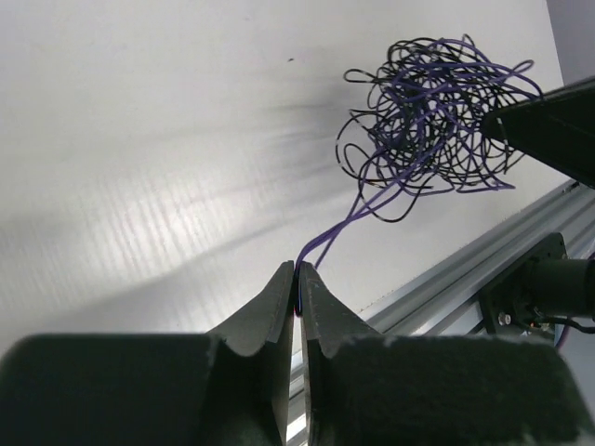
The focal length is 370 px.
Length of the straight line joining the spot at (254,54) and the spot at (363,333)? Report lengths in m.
Best guess: 0.220 metres.
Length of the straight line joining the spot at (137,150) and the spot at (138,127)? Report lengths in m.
Best guess: 0.013 metres.
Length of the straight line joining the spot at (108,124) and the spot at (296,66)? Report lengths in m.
Best guess: 0.135 metres.
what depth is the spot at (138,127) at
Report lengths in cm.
20.2 centimetres from the camera.
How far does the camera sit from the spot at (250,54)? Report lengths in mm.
Maybe 242 millimetres.
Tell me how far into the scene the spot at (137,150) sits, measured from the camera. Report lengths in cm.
Estimated at 20.1 centimetres.
